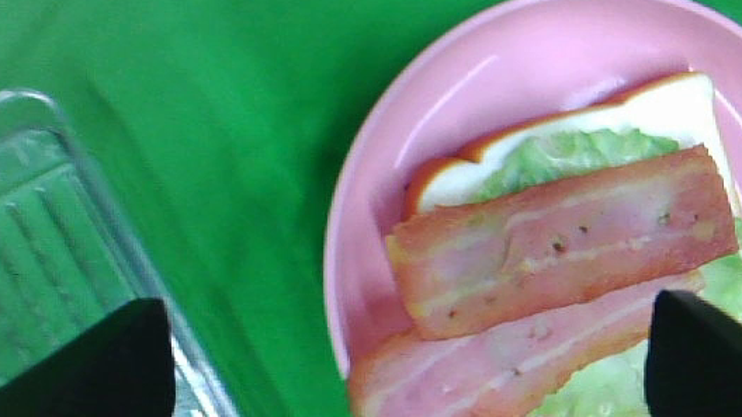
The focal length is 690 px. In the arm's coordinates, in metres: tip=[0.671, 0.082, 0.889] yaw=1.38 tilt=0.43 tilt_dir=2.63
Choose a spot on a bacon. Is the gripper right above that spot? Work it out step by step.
Bacon: at (567, 242)
Where the gripper would land: (350, 265)
Gap right in the image ≈ 0.077 m
Gap up in the image ≈ 0.010 m
Image right, in the arm's axes = (cos(yaw), sin(yaw)) = (cos(1.38), sin(1.38)) = (0.190, 0.982)
Image up, in the arm's axes = (-sin(yaw), cos(yaw)) = (-0.982, 0.190)
Move = gap right × image right + gap up × image up = 0.077 × (0.190, 0.982) + 0.010 × (-0.982, 0.190) = (0.005, 0.078) m
Target = tip + move = (0.671, 0.082) + (0.005, 0.078) = (0.676, 0.160) m
Distance to move = √(0.005² + 0.078²) = 0.078 m
Lined up (within 0.02 m)? 0.078 ≥ 0.02, so no
